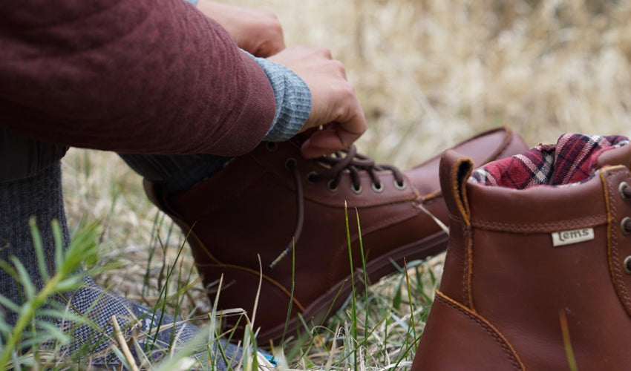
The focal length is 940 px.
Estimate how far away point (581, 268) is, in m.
0.562
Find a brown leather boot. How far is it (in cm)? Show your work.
Location: (314, 223)
Opposite edges: (192, 250), (525, 149)
Apparent span = sqrt((525 - 192)**2 + (250 - 149)**2) = 348 px
Physical span ~ 28.2 cm
Depth = focal length * physical span / apparent span = 940 * 28.2 / 348 = 76.2 cm
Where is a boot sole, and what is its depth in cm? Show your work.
Location: (347, 286)
Opposite edges: (262, 343), (445, 233)
Apparent span = sqrt((445 - 262)**2 + (343 - 233)**2) = 214 px
Physical span ~ 17.7 cm
Depth = focal length * physical span / apparent span = 940 * 17.7 / 214 = 77.7 cm
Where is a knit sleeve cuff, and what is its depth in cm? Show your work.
Location: (286, 101)
Opposite edges: (280, 64), (291, 136)
Apparent span = sqrt((291 - 280)**2 + (136 - 64)**2) = 73 px
Physical span ~ 5.0 cm
Depth = focal length * physical span / apparent span = 940 * 5.0 / 73 = 64.4 cm
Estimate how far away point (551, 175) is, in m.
0.617
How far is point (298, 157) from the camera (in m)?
0.759
